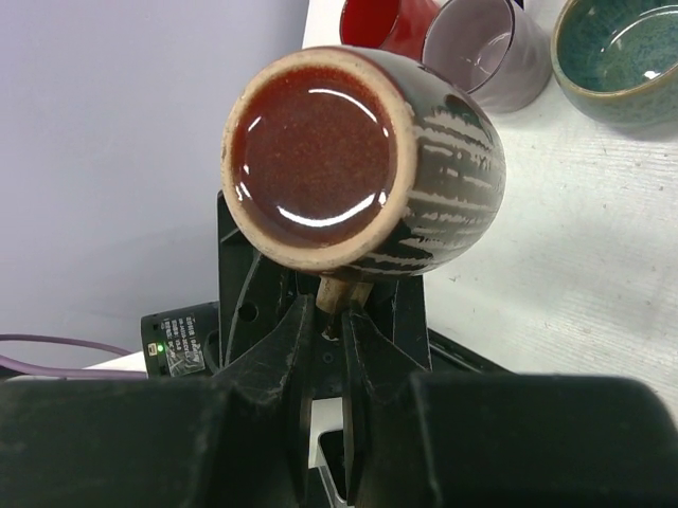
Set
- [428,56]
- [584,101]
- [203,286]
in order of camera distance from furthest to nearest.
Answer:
[203,286]
[428,56]
[584,101]

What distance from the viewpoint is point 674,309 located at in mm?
310

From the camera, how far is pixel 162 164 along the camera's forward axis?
0.618m

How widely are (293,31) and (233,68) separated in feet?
0.413

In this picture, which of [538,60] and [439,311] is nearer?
[538,60]

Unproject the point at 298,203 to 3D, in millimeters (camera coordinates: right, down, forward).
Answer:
(-10, -12, 103)

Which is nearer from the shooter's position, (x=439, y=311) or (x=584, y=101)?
(x=584, y=101)

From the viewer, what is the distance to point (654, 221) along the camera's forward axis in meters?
0.319

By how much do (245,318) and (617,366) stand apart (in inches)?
12.60

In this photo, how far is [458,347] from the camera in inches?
17.85

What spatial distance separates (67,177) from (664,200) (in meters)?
0.651

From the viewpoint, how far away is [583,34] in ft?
1.019

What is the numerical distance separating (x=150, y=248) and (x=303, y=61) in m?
0.617

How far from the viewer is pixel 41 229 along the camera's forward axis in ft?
1.781

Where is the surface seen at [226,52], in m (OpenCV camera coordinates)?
(-0.167, -0.303, 0.626)

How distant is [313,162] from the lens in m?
0.101

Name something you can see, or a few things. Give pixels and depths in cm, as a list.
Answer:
- brown mug (364, 159): 9.5 cm
- teal bowl (626, 53): 32.8 cm

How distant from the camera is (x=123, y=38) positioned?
1.768ft
